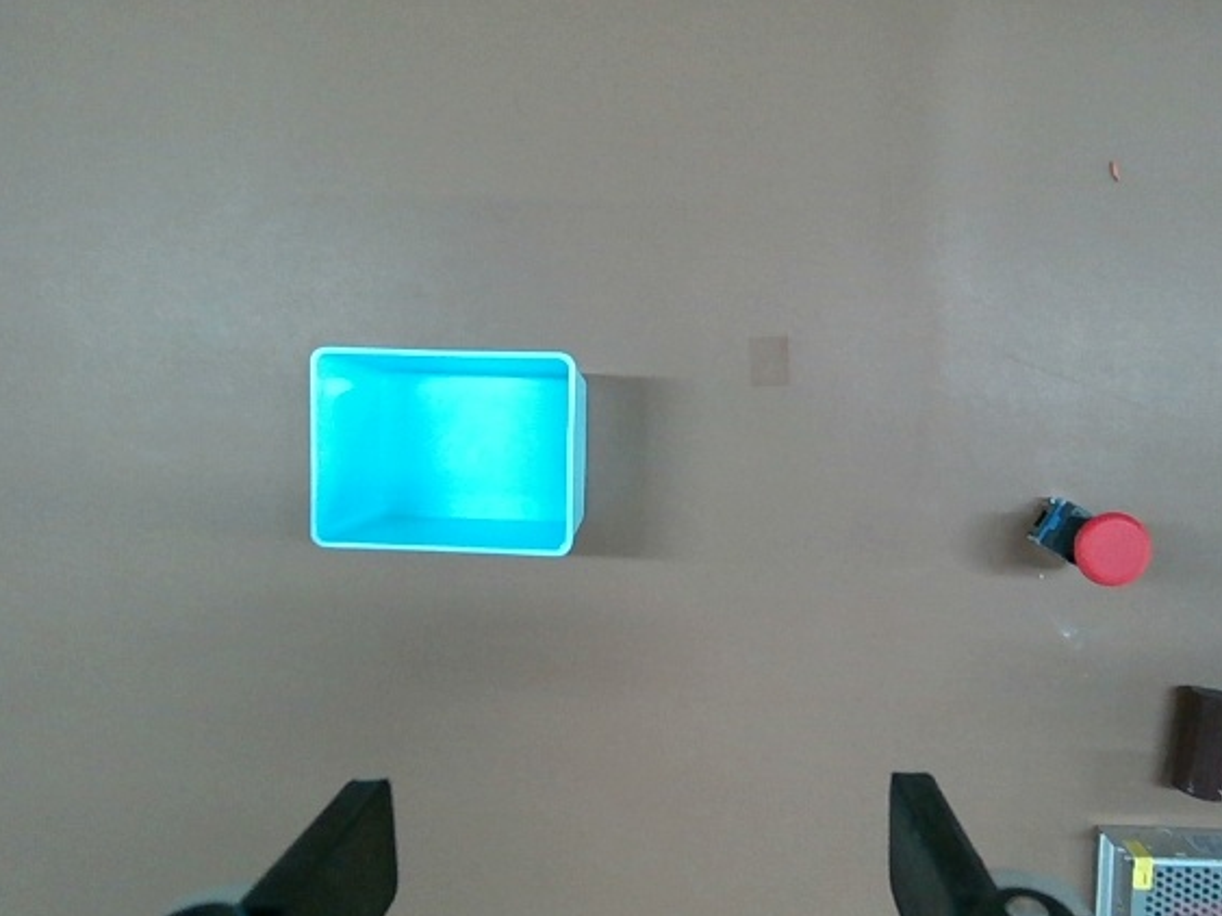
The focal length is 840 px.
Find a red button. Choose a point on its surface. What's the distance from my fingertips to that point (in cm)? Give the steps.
Where the fingertips would meet: pixel (646, 796), depth ~ 16.4 cm
Red button: pixel (1114, 543), depth ~ 43.5 cm
Forward = object depth - fingertip depth = 43.5 - 16.4 = 27.1 cm
Right of the fingertips ~ 22.6 cm
Down from the fingertips ~ -2.8 cm
Distance = sqrt(forward**2 + right**2 + down**2) = sqrt(27.1**2 + 22.6**2 + (-2.8)**2) = 35.4 cm
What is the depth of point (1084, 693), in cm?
51.5
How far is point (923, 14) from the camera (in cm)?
48.9
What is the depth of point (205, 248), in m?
0.518
